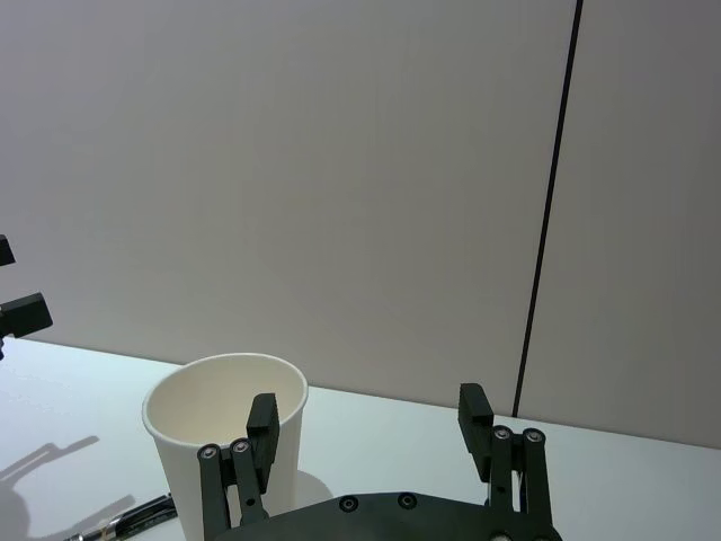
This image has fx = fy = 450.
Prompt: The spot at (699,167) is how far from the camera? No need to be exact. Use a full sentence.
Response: The range from the camera to the spot at (699,167) is 12in.

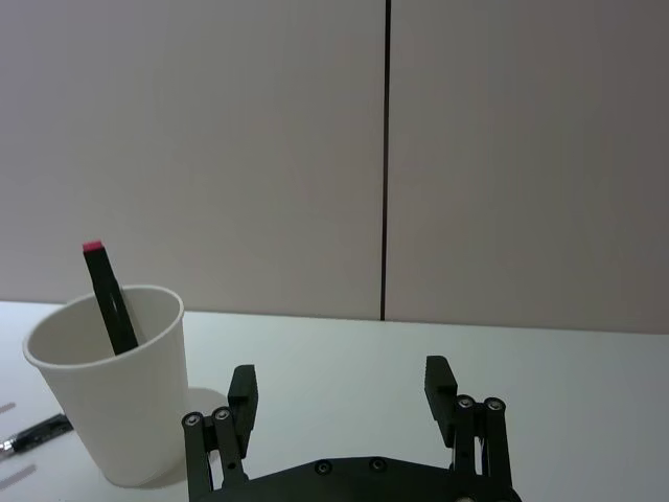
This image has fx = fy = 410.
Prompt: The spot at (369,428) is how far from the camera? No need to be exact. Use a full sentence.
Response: The range from the camera to the spot at (369,428) is 13in.

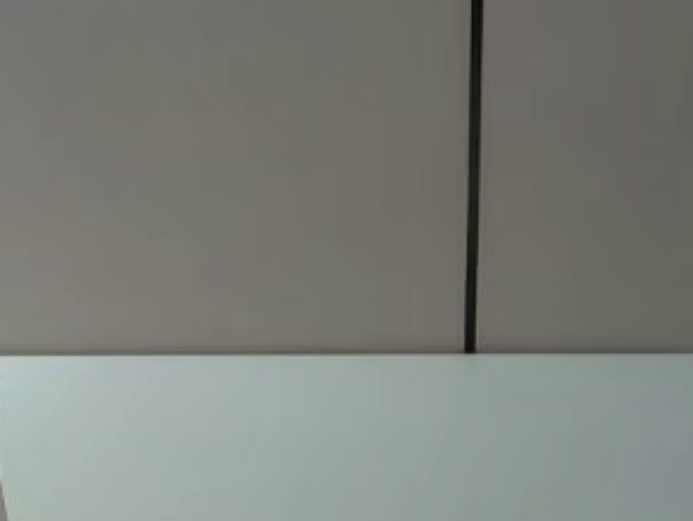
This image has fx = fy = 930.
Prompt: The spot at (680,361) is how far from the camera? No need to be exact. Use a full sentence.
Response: The range from the camera to the spot at (680,361) is 16in.

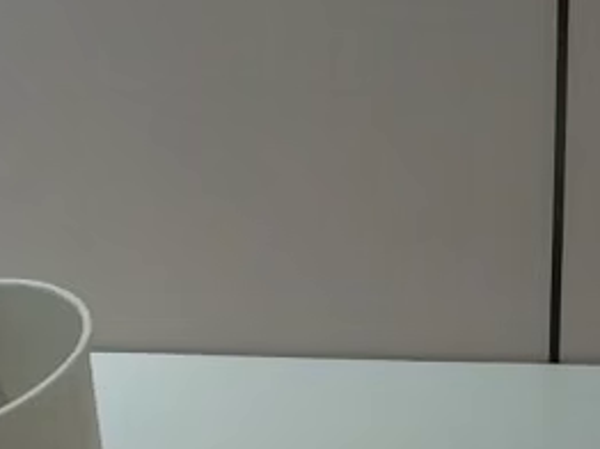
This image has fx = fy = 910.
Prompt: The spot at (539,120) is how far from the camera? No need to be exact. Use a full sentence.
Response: The range from the camera to the spot at (539,120) is 14in.

